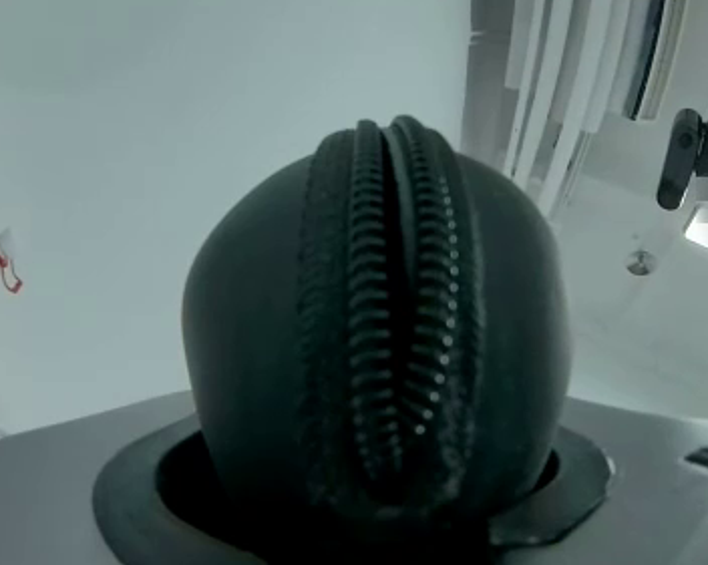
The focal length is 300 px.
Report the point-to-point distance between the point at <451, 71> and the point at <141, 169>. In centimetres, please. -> About 124.6 centimeters.
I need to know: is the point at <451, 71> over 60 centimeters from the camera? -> Yes.
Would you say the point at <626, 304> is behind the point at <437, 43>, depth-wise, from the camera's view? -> Yes.
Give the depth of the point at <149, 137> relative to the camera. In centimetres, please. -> About 38.4 centimeters.
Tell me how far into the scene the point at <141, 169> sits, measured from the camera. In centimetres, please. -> About 39.9 centimeters.
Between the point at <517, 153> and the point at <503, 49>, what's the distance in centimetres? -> About 60.5 centimeters.
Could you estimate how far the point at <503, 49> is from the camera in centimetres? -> About 126.2 centimeters.
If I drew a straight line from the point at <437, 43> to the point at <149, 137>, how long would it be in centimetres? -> About 103.7 centimeters.
